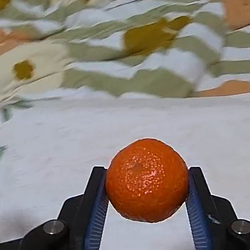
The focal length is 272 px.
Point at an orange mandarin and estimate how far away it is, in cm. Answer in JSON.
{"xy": [147, 180], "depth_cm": 10.2}
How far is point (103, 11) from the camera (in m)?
0.85
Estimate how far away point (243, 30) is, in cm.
78.8
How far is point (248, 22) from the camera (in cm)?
79.6
